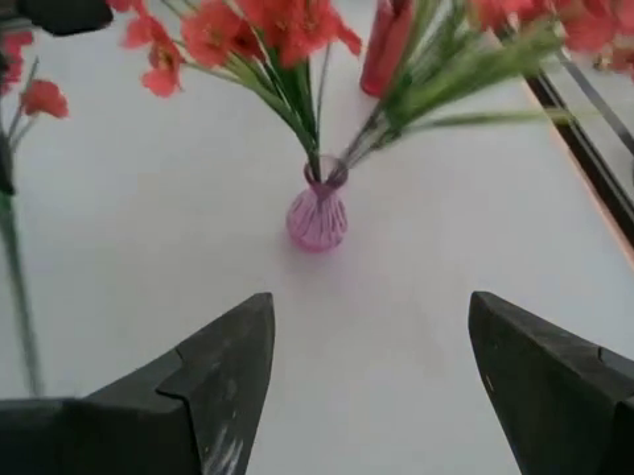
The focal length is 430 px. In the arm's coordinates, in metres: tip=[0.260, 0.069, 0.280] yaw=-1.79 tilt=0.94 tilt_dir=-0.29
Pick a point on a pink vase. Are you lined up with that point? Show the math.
Pink vase: at (317, 217)
Going straight down, the gripper lands at: (313, 453)
Offset right in the picture ~ -0.004 m
Offset up in the picture ~ 0.195 m
Picture right, in the arm's axes = (cos(yaw), sin(yaw)) = (cos(-1.79), sin(-1.79)) = (-0.217, -0.976)
Picture up, in the arm's axes = (-sin(yaw), cos(yaw)) = (0.976, -0.217)
Move = offset right * picture right + offset up * picture up = -0.004 * (-0.217, -0.976) + 0.195 * (0.976, -0.217) = (0.191, -0.038) m
Goal = tip + move = (0.260, 0.069) + (0.191, -0.038) = (0.451, 0.031) m
Distance to move = sqrt(0.191**2 + (-0.038)**2) = 0.195 m
Lined up (within 0.02 m)? 0.195 >= 0.02, so no
